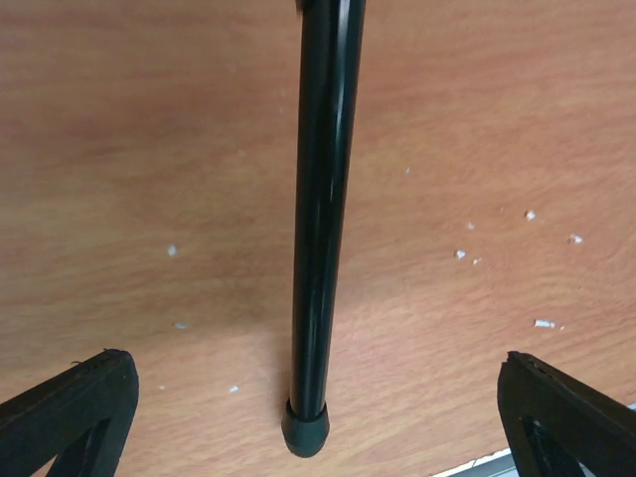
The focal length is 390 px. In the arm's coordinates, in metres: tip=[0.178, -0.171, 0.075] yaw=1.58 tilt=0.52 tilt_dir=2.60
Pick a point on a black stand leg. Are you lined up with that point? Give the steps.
Black stand leg: at (332, 22)
Going straight down, the gripper lands at: (294, 344)
Gap right in the image ≈ -0.002 m
Gap up in the image ≈ 0.076 m
Image right, in the arm's axes = (cos(yaw), sin(yaw)) = (cos(1.58), sin(1.58)) = (-0.009, 1.000)
Image up, in the arm's axes = (-sin(yaw), cos(yaw)) = (-1.000, -0.009)
Move = gap right × image right + gap up × image up = -0.002 × (-0.009, 1.000) + 0.076 × (-1.000, -0.009) = (-0.076, -0.003) m
Goal = tip + move = (0.178, -0.171) + (-0.076, -0.003) = (0.102, -0.174) m
Length of the move = √((-0.076)² + (-0.003)²) = 0.076 m
Lined up (within 0.02 m)? 0.076 ≥ 0.02, so no
